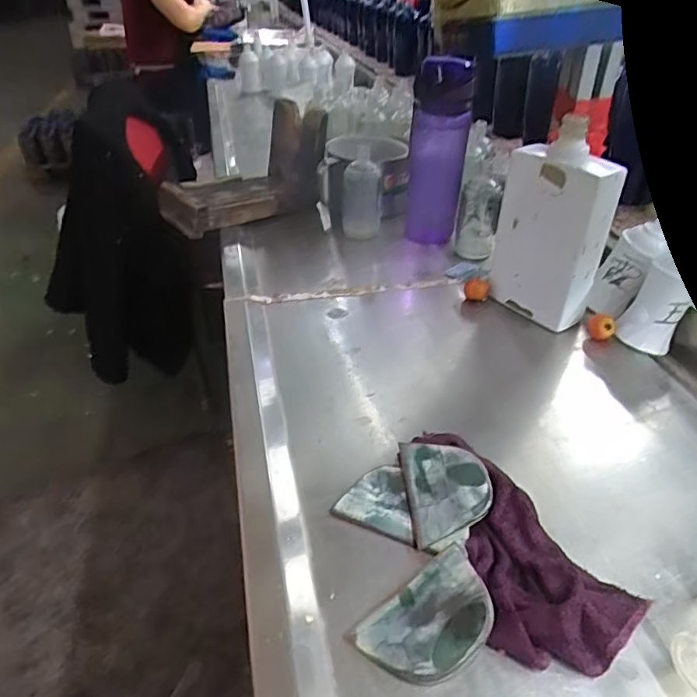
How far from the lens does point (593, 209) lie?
528 mm

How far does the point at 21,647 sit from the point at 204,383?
712 millimetres

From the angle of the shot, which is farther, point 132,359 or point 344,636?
point 132,359

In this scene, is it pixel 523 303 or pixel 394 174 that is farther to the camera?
pixel 394 174

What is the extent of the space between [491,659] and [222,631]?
0.719m

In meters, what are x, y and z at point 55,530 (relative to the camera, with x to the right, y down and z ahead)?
(-0.569, 0.353, 1.064)

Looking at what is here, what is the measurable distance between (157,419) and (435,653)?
1.331m

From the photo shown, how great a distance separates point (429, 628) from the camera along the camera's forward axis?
32.0 cm

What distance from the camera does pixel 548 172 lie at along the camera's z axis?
554mm

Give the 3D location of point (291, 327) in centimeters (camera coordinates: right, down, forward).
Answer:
(-6.3, -2.3, 60.3)

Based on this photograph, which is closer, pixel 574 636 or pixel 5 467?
pixel 574 636

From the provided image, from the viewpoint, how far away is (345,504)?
40.0 centimetres

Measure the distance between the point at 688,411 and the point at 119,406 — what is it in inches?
53.27

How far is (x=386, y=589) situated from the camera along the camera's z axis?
0.347 metres

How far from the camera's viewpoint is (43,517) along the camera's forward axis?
1078 millimetres

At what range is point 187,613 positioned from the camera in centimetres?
93.1

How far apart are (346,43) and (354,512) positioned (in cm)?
272.4

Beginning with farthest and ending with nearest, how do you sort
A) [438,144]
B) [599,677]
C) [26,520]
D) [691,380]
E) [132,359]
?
[132,359] → [26,520] → [438,144] → [691,380] → [599,677]

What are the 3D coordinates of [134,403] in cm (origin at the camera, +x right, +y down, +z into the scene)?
(-58.1, 14.9, 148.4)

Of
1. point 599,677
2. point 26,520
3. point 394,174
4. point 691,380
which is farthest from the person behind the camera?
point 26,520

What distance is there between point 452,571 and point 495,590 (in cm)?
2.8

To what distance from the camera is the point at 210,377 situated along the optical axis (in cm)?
147.1

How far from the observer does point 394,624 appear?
1.062 feet
